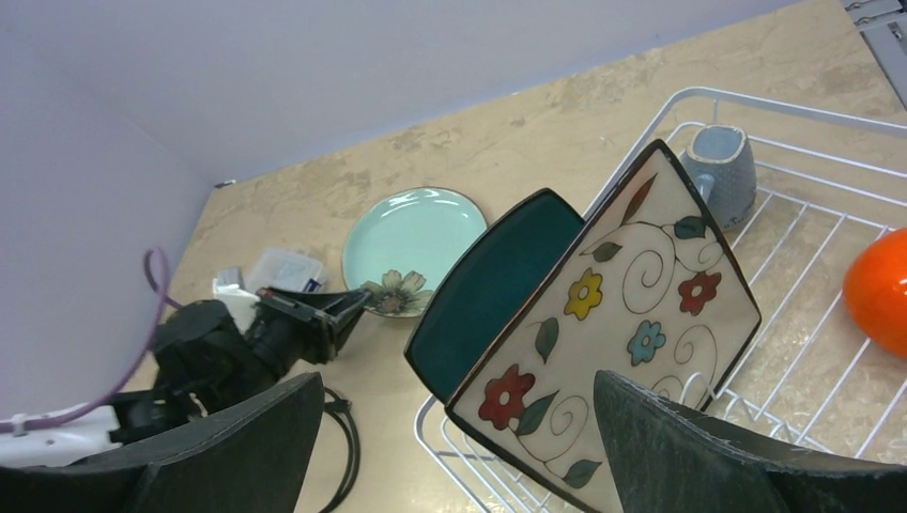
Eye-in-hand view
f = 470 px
Which way should the grey-blue mug @ (716, 159) slide to get farther from the centre of the photo, right or left?
Answer:
Right
Which side edge of the image, left or right, would the white dish rack @ (814, 387) reach if pushed sideways along the longest route out?
Answer:
Left
If the image centre were the origin and the x-axis pointed right, would the orange bowl @ (877, 273)'s x value be positive or negative?
Answer:
Positive
